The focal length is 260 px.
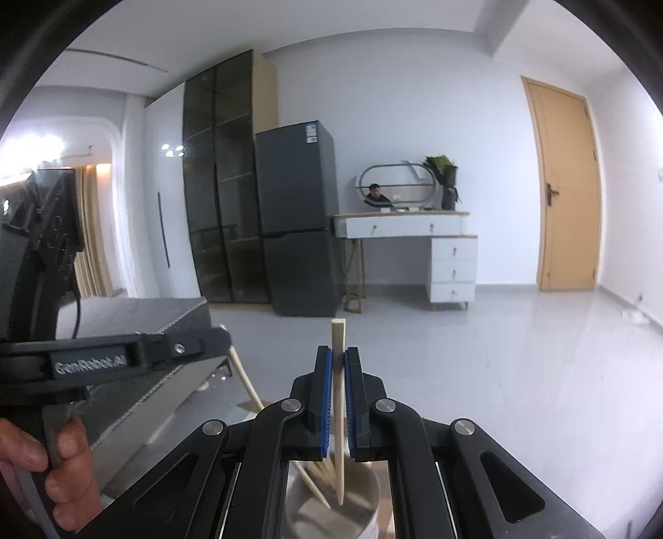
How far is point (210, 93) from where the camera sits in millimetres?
1520

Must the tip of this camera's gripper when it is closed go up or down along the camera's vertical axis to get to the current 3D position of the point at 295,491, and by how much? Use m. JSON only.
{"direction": "down", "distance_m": 0.210}

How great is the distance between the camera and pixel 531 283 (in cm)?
194.5

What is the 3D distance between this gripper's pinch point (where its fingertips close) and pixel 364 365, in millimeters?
1216

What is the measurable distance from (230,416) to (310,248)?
52.28 inches

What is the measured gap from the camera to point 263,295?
6.672ft

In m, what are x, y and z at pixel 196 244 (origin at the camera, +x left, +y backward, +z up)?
(1.273, -2.009, 0.387)

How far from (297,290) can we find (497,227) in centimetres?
176.7

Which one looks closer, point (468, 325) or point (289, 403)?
point (289, 403)

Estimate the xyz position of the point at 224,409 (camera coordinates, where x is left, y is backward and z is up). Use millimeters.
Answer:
(514, -978, -549)

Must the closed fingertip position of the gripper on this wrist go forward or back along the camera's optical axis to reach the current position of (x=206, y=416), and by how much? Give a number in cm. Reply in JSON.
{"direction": "forward", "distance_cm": 79.2}

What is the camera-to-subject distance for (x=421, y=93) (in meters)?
1.627

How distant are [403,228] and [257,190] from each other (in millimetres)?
1093

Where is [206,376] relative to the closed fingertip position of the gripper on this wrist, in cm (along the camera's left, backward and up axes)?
(60.9, -88.9, -37.0)

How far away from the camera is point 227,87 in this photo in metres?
1.485

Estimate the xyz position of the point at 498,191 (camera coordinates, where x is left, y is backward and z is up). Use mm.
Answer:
(-1369, -1761, 827)

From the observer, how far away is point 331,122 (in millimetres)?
1874

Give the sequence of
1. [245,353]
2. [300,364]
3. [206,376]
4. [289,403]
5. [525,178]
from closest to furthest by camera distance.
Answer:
[289,403] < [206,376] < [300,364] < [245,353] < [525,178]

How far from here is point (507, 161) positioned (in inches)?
64.96

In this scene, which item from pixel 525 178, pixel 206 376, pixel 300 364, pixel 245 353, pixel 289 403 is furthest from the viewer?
pixel 525 178

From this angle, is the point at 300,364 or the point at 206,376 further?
the point at 300,364

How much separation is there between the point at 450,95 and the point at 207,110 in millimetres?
2089

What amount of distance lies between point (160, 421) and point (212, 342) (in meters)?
0.965

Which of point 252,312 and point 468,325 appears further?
point 252,312

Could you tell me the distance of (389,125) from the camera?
178.9 centimetres

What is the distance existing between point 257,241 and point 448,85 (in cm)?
213.9

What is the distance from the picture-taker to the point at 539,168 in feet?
5.183
